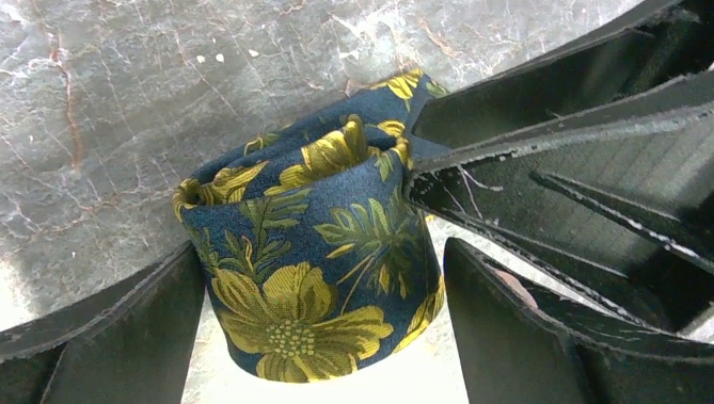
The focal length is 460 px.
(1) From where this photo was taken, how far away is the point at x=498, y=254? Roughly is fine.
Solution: The point at x=498, y=254 sits about 26 cm away.
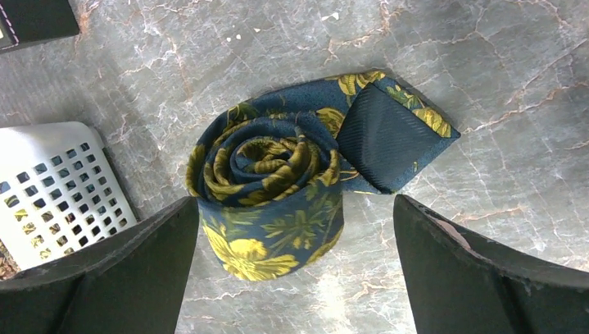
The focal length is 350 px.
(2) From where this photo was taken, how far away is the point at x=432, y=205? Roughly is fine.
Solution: The point at x=432, y=205 sits about 20 cm away.
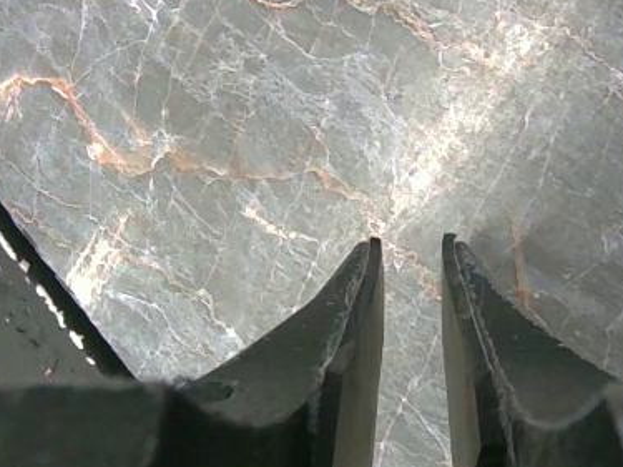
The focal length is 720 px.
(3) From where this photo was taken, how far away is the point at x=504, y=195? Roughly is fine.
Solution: The point at x=504, y=195 sits about 16 cm away.
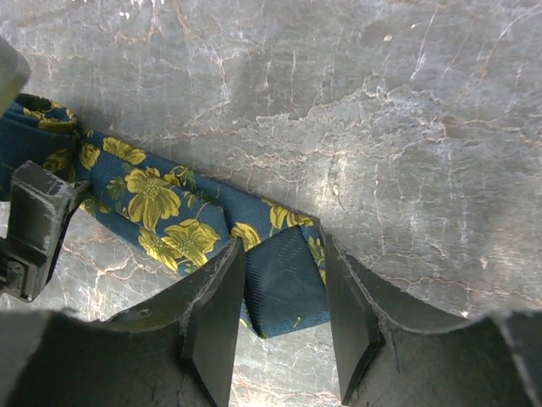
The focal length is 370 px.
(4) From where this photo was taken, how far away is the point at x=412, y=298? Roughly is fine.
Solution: The point at x=412, y=298 sits about 9 cm away.
